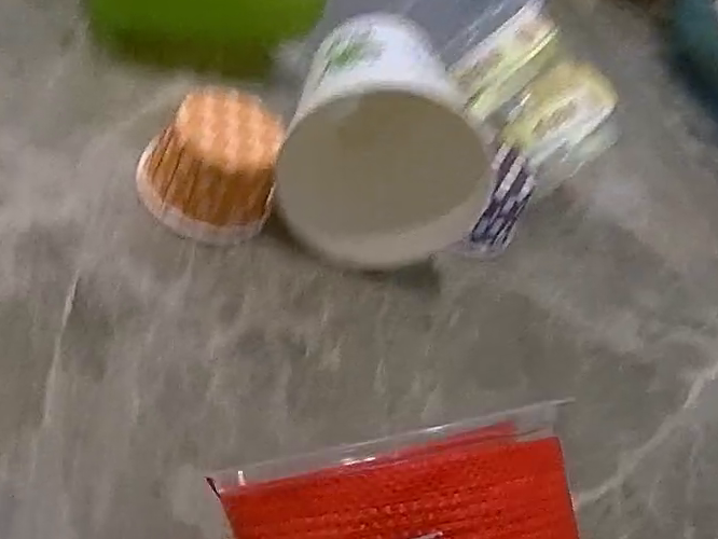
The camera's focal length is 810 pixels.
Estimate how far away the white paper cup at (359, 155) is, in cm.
24.9
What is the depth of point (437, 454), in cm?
13.1
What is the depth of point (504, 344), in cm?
28.6
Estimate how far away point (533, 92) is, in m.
0.307
